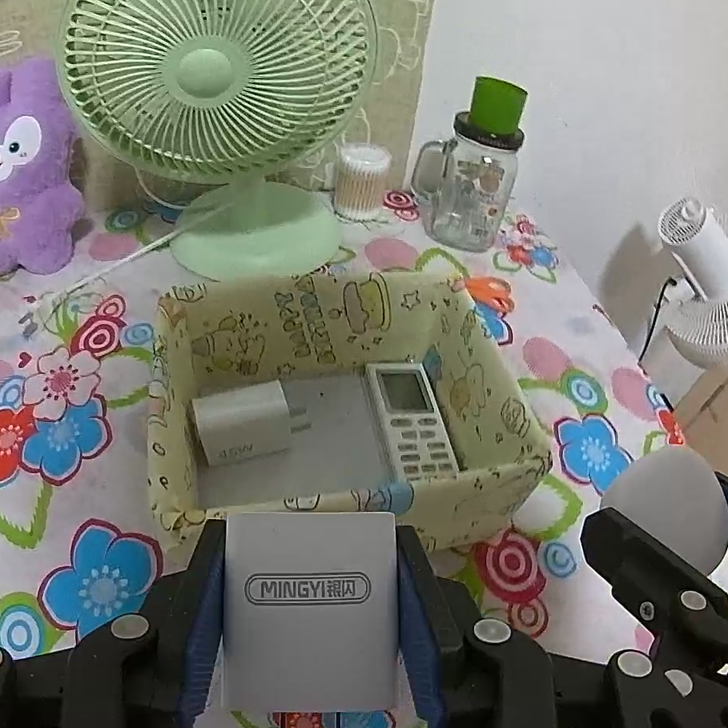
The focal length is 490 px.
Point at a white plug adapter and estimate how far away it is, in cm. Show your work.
Position in the image: (243, 425)
Edges: (236, 386), (251, 458)
Apparent size = sqrt((251 - 236)**2 + (458 - 386)**2) = 74 px
True size ~ 4.8 cm
Distance from the camera = focal length * true size / apparent size = 490 * 4.8 / 74 = 31.8 cm
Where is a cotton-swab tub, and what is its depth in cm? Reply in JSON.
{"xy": [362, 180], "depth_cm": 48.0}
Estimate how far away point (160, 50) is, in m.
0.232
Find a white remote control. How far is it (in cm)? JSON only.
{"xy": [412, 421], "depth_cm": 32.4}
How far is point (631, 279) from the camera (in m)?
0.796
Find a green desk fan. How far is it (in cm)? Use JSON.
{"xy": [219, 81], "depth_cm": 25.3}
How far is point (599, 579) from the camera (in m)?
0.285
